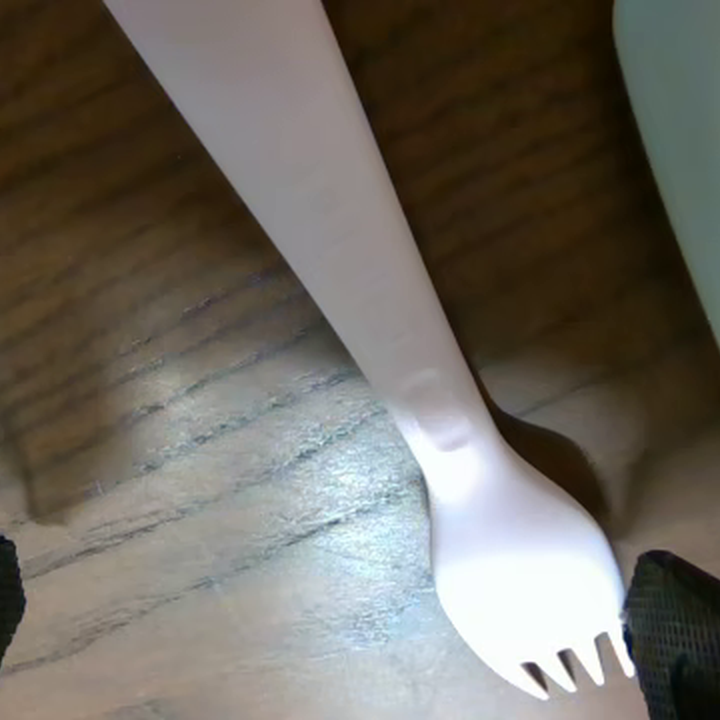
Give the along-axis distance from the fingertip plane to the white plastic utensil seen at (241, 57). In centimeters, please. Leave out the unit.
1.1
